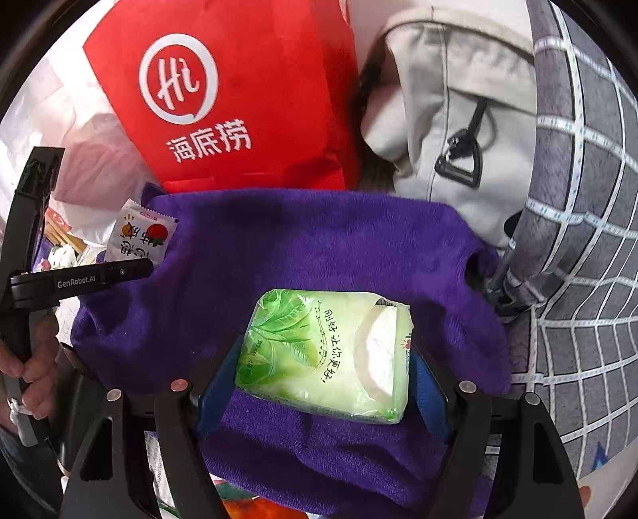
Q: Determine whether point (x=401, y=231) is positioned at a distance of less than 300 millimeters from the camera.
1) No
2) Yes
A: 2
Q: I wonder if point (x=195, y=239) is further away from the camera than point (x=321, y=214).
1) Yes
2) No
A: 1
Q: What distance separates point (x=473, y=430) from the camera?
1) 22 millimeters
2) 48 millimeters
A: 2
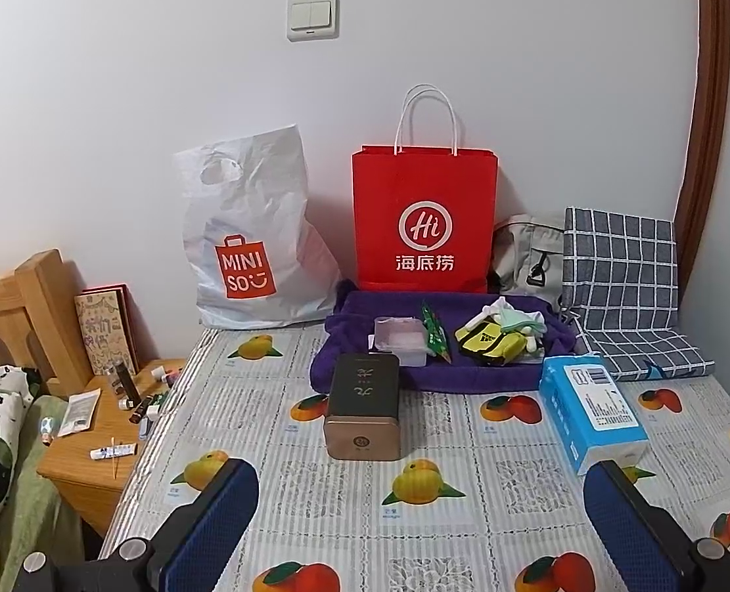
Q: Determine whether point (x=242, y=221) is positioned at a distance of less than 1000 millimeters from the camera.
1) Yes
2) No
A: 1
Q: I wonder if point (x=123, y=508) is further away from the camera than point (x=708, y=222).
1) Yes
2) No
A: 2
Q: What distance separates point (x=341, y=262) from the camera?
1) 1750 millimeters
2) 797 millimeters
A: 2
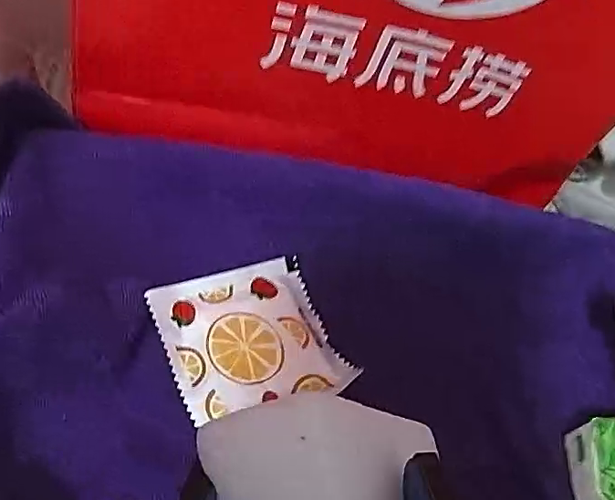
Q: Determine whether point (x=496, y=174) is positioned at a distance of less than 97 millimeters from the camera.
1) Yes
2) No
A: 2
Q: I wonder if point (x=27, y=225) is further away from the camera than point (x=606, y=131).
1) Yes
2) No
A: 2
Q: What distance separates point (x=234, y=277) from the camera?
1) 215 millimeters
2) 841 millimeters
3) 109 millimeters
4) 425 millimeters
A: 1
